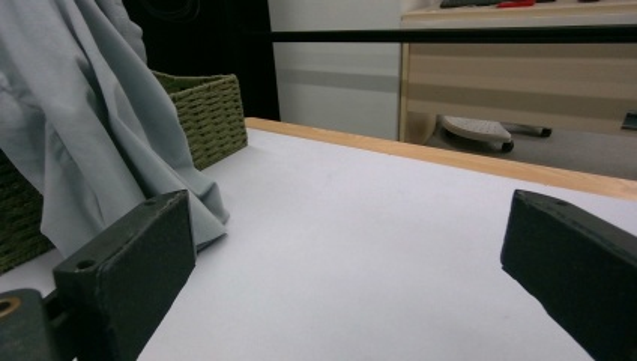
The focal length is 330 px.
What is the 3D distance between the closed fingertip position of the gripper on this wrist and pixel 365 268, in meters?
0.198

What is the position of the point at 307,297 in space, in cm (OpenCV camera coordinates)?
(-0.9, 9.7, 27.0)

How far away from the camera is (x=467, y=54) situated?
4.341 ft

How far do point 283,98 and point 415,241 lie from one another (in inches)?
67.99

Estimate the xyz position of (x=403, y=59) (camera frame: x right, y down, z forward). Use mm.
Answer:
(389, -550, 1484)

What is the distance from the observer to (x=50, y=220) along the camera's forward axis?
278mm

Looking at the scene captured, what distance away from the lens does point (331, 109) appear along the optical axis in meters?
1.788

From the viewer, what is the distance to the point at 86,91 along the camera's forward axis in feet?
0.874

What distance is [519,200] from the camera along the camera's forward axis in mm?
86

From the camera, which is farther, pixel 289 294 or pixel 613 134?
pixel 613 134

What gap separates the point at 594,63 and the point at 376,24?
0.820m

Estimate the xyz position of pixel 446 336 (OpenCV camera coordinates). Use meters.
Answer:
(0.091, 0.110, 0.230)

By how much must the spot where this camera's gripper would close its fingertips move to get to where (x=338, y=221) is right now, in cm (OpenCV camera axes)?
(1.4, 3.9, 24.5)

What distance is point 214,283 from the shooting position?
291 mm

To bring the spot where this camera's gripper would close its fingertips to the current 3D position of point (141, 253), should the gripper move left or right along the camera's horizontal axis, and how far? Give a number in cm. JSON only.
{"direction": "left", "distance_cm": 4.6}

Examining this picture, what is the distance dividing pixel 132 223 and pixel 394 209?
0.323 m

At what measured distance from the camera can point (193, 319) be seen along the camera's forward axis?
0.258 m

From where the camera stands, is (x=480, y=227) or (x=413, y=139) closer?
(x=480, y=227)

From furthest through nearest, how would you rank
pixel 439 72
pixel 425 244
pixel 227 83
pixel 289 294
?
pixel 439 72 → pixel 227 83 → pixel 425 244 → pixel 289 294

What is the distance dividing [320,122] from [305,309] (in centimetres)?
165.9

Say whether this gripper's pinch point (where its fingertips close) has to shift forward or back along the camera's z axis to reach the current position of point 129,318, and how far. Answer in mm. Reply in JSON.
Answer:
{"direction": "back", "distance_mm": 48}

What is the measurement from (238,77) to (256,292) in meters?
1.533

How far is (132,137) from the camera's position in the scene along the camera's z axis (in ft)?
0.938

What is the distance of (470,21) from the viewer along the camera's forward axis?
1.247 metres

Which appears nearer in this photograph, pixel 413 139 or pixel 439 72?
pixel 439 72

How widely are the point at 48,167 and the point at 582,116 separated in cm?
152.5

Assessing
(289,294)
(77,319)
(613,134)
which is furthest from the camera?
(613,134)
